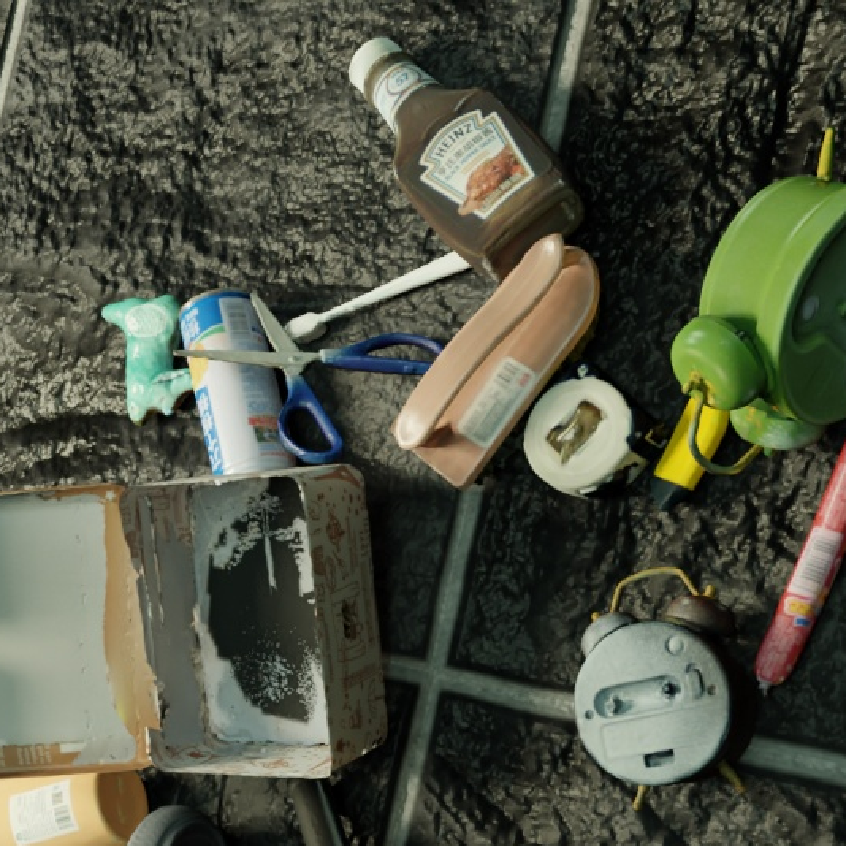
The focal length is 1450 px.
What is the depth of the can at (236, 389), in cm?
93.7
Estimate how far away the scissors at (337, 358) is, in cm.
87.7
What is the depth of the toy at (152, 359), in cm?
100.1
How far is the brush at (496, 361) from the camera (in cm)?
81.7
